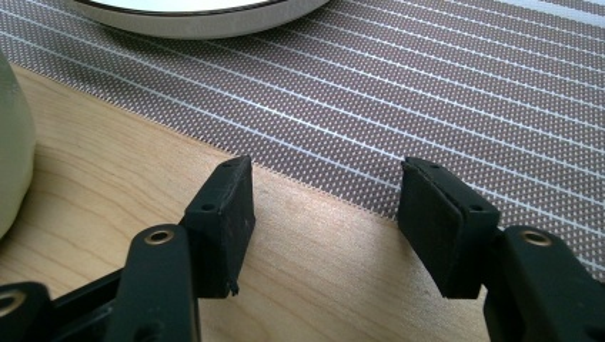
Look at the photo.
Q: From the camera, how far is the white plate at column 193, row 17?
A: About 11.3 centimeters
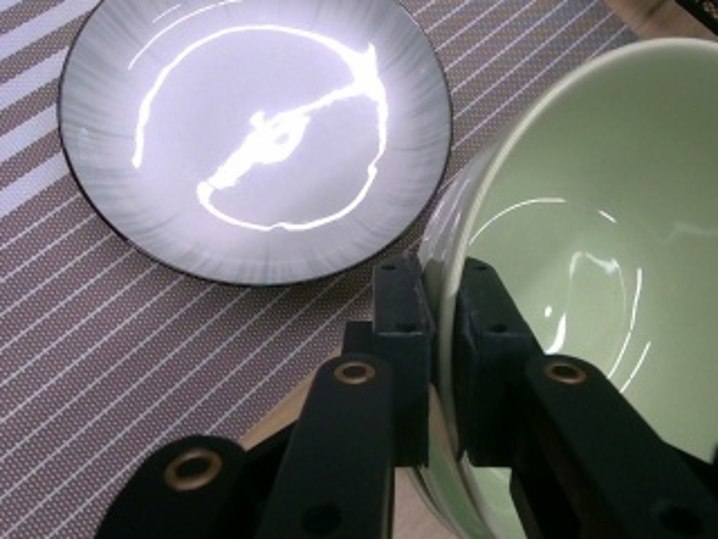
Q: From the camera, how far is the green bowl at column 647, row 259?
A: About 17.9 centimeters
